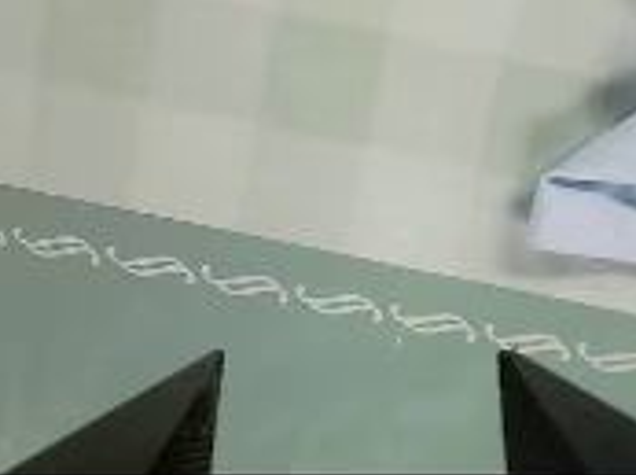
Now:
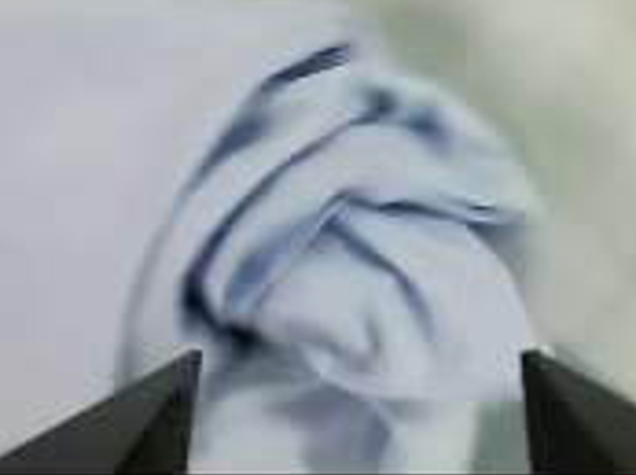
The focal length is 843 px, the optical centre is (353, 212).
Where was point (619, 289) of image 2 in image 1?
[74, 109]
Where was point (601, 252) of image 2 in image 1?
[32, 76]
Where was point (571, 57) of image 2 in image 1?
out of view
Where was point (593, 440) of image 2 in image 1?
on the gripper
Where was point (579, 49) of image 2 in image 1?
out of view
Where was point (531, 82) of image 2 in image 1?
out of view
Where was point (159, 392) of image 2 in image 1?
on the gripper
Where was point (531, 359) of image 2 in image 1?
on the gripper
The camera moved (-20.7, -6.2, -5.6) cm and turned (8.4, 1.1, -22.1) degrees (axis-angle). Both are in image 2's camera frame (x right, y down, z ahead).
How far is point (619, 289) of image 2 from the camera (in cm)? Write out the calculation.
Match in image 1: (74, 109)
Lens distortion: small
With the camera's turn undone = (74, 109) rotated by (-8.4, -1.1, 22.1) degrees = (96, 131)
Parallax in x = 96 - 619 = -523 px
Pixels from centre = 96 - 353 = -257 px
Depth = (focal length × move right - pixels from centre × move ahead) / parallax = (843 × (-20.7) - (-257) × (-5.6)) / (-523) = (-17450.1 - 1439.2) / (-523) = -18889.3 / (-523) = 36.1 cm
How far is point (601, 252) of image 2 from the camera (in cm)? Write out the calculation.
Match in image 1: (32, 76)
Lens distortion: small
With the camera's turn undone = (32, 76) rotated by (-8.4, -1.1, 22.1) degrees = (72, 86)
Parallax in x = 72 - 601 = -529 px
Pixels from centre = 72 - 353 = -281 px
Depth = (focal length × move right - pixels from centre × move ahead) / parallax = (843 × (-20.7) - (-281) × (-5.6)) / (-529) = (-17450.1 - 1573.6) / (-529) = -19023.7 / (-529) = 36.0 cm
